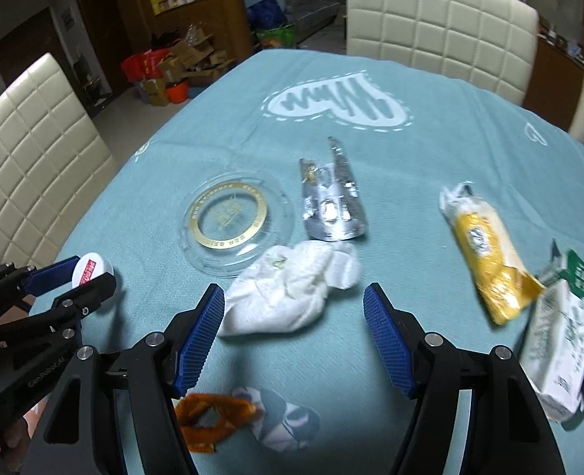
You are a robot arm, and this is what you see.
1. Does point x=272, y=170 appear closer to the camera than the crumpled tissue located at x=294, y=293 in this picture? Write 1 for yes and 0 for no.
0
2. Point x=315, y=77 — depth?
303 millimetres
3. how far away is point x=312, y=346 from the camera in this shot
135 millimetres
4. What's the difference between how far point x=254, y=104 is and how far point x=154, y=219 is from the camera?
78 millimetres
5. Give me the depth of point x=131, y=239.
186 millimetres
6. Tell me the distance from the viewpoint to point x=411, y=366.
66 millimetres
